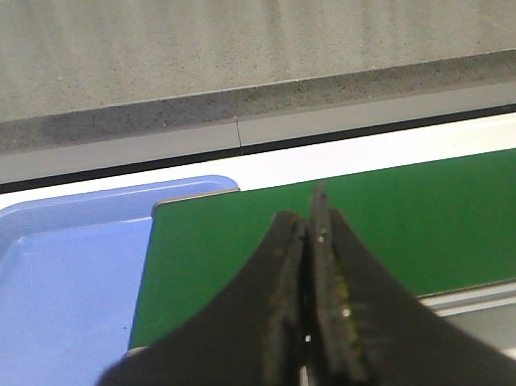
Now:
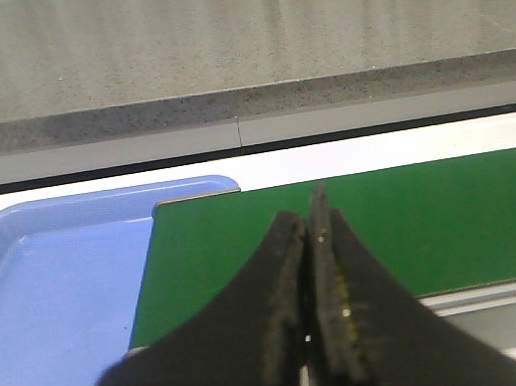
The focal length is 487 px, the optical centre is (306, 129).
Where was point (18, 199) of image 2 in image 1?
[17, 199]
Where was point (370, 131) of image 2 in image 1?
[370, 131]
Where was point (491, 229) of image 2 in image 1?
[491, 229]
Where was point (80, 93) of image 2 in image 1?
[79, 92]
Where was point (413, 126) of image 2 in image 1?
[414, 126]
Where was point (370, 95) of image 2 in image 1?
[369, 95]
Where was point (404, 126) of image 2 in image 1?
[405, 126]
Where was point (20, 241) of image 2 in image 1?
[19, 241]
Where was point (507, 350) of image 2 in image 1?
[507, 350]
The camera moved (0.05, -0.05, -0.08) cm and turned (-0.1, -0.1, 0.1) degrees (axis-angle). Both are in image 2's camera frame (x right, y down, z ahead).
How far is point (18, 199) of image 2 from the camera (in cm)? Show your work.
Match in image 1: (17, 199)
Lens distortion: small
With the camera's turn undone = (17, 199) rotated by (0.1, 0.1, -0.1) degrees = (18, 199)
Shift in x = 18 - 18 = 0 px, too small to triangulate
Depth ≈ 58.8 cm
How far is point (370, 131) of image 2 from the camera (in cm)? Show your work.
Match in image 1: (370, 131)
Lens distortion: small
With the camera's turn undone = (370, 131) rotated by (0.1, 0.1, -0.1) degrees = (371, 130)
Shift in x = 371 - 370 = 1 px, too small to triangulate
Depth ≈ 64.8 cm
